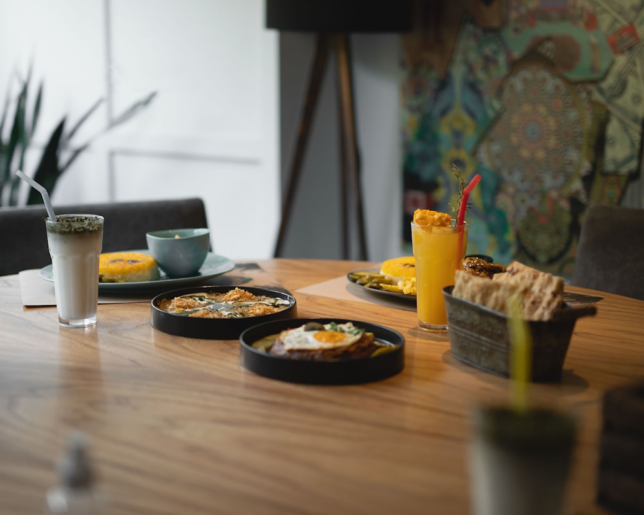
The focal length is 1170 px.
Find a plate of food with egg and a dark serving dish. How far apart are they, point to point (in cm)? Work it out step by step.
Plate of food with egg: pixel (322, 351), depth: about 141.2 cm
Dark serving dish: pixel (322, 368), depth: about 138.9 cm
Offset in the image plane: about 1.8 cm
Depth offset = 141.2 - 138.9 = 2.3 cm
Total distance = sqrt(offset in the image plane^2 + depth offset^2) = sqrt(1.8^2 + 2.3^2) = 2.9 cm
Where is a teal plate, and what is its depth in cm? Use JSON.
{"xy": [163, 282], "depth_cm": 182.6}
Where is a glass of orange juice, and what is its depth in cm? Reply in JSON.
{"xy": [436, 263], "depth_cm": 159.8}
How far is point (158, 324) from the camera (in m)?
1.627
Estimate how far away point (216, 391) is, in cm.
138.5
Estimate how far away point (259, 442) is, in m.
1.247
